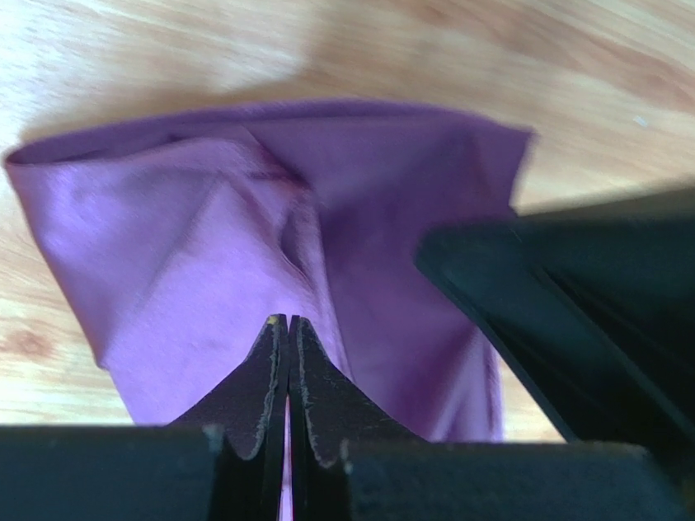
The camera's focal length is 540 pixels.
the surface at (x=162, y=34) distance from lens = 5.9 in.
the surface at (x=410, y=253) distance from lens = 6.9 in.
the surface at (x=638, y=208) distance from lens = 4.5 in.
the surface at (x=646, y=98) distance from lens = 8.8 in.
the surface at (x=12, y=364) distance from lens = 7.2 in.
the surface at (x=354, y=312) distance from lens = 7.3 in.
